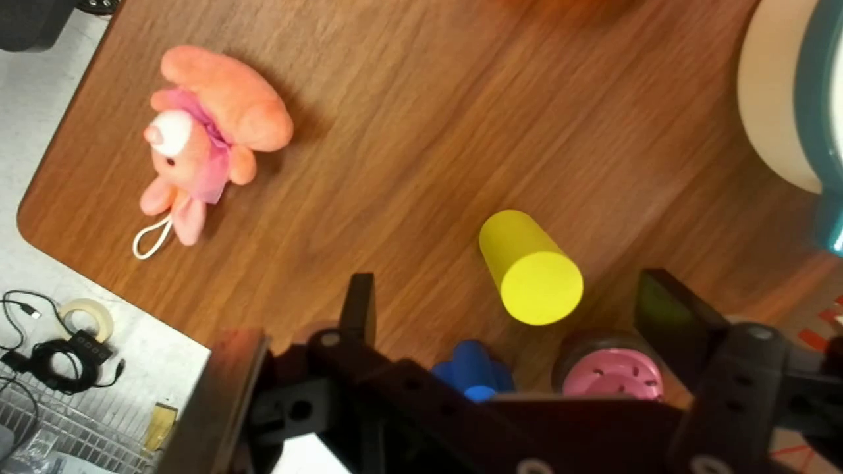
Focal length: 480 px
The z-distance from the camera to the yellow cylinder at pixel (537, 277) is 17.4 centimetres.
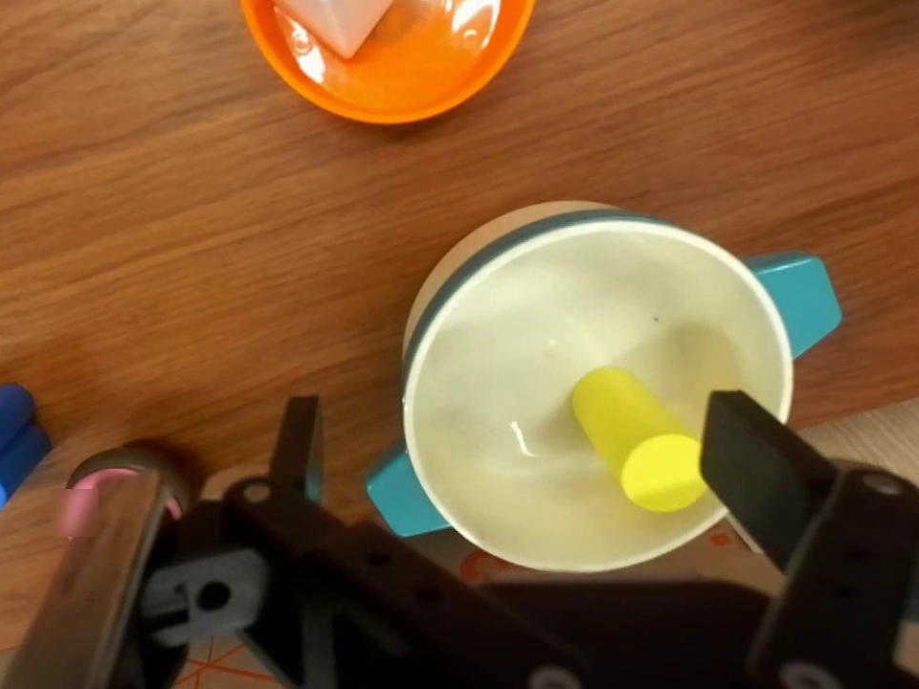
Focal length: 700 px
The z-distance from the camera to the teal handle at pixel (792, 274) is 21.7 centimetres.
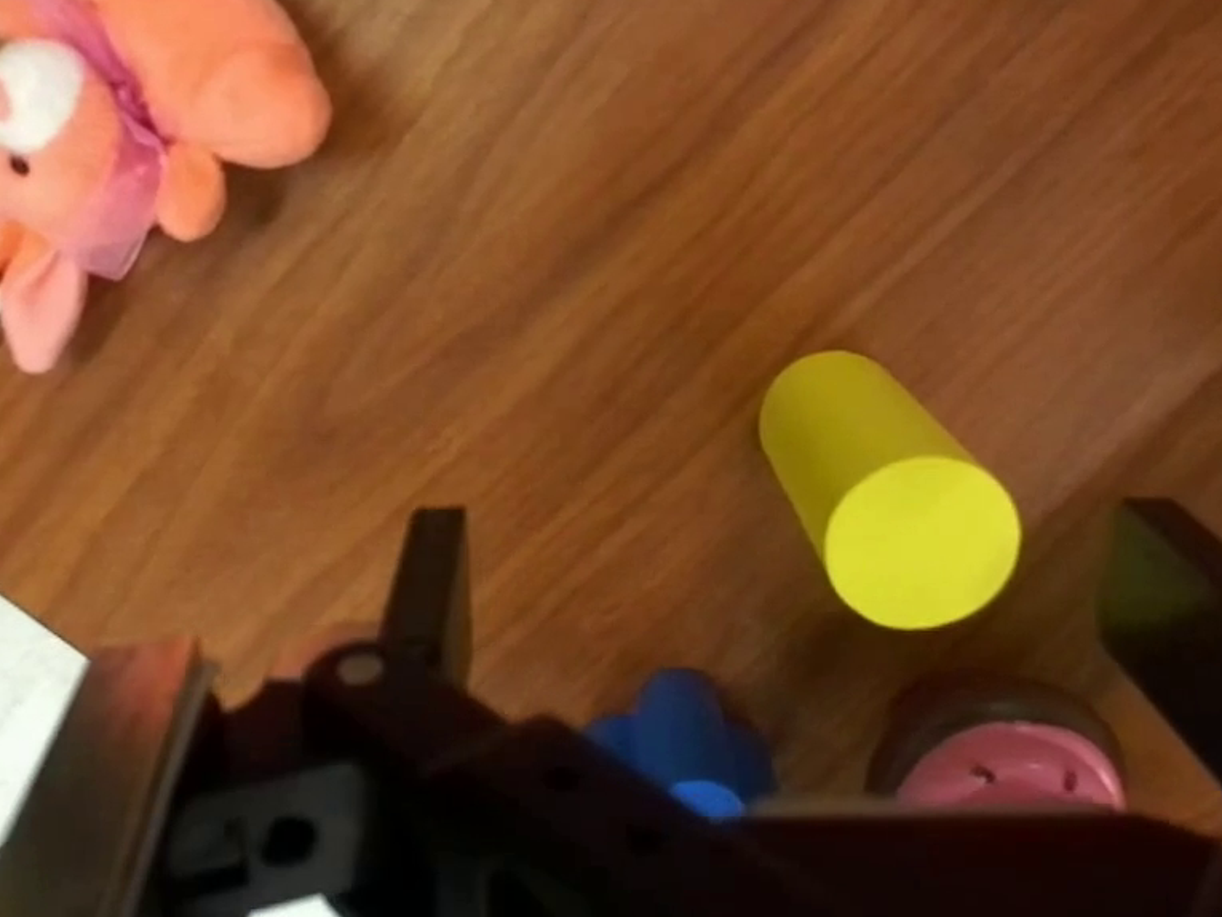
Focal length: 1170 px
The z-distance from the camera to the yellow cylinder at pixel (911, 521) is 17.7 centimetres.
